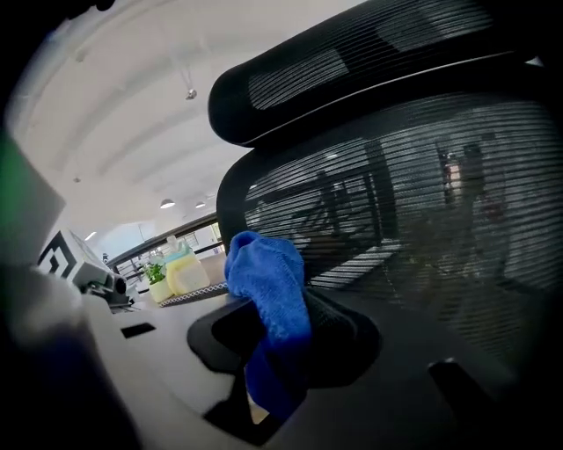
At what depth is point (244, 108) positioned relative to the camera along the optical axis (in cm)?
11.2

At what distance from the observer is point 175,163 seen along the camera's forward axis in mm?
3508

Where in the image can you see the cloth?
(268, 284)

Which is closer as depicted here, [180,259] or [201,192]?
[180,259]

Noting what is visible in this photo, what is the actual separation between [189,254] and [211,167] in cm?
530.8

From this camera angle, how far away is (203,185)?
202.78 inches

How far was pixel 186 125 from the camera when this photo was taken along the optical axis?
2.434 m

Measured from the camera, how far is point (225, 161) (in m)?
4.549

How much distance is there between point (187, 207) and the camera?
233.92 inches

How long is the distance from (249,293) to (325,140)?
134 mm

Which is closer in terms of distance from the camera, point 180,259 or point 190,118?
point 180,259

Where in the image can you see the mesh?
(422, 177)

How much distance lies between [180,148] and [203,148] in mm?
728

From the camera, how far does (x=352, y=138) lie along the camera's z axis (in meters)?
0.089

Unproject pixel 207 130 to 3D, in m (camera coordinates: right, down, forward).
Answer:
(-2.172, -2.608, 2.973)

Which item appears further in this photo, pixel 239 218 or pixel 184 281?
pixel 184 281

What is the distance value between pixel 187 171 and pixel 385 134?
5.772m

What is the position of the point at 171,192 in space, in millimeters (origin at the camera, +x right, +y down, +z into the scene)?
(-4775, -1334, 4579)

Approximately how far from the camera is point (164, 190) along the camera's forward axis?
166.83 inches
